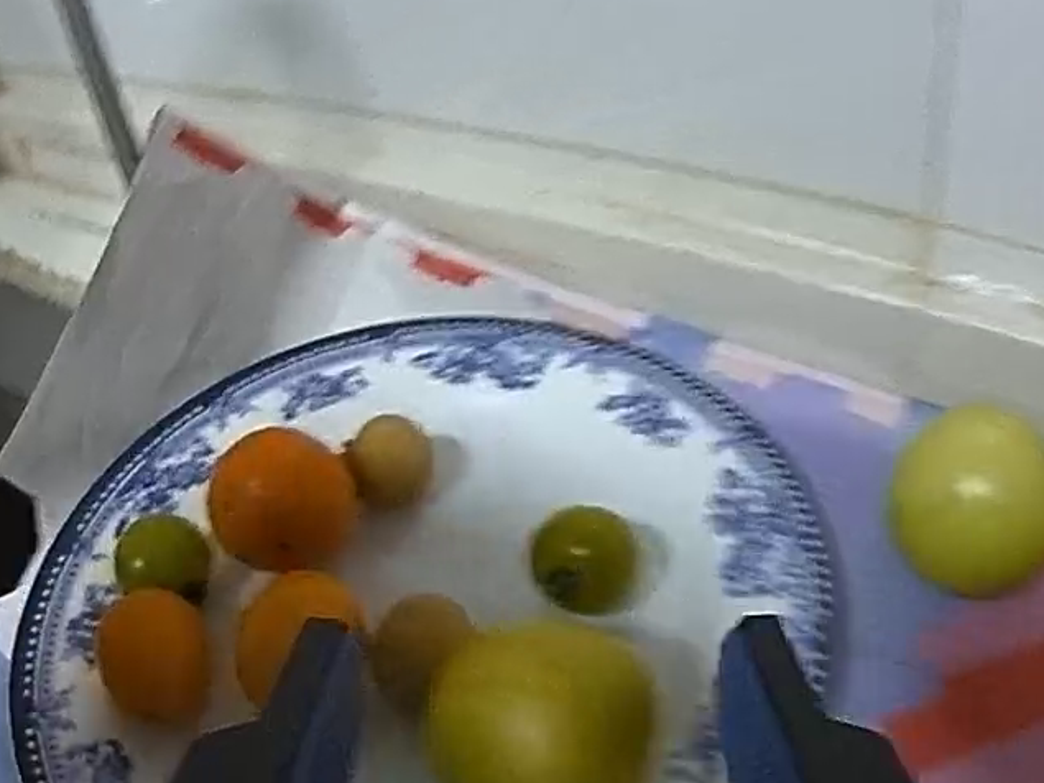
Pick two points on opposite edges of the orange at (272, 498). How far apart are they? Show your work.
Physical size: about 4.0 cm
Edges: (207, 498), (357, 498)
Size in pixels = 357 - 207 = 150 px
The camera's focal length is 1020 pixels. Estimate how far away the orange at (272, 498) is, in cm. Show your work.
Depth = focal length * physical size / size in pixels = 1020 * 4.0 / 150 = 27.2 cm
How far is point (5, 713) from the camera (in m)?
0.25
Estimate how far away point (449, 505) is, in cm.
28.7
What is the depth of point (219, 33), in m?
0.38
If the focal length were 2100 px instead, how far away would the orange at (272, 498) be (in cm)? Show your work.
Depth = focal length * physical size / size in pixels = 2100 * 4.0 / 150 = 56.0 cm
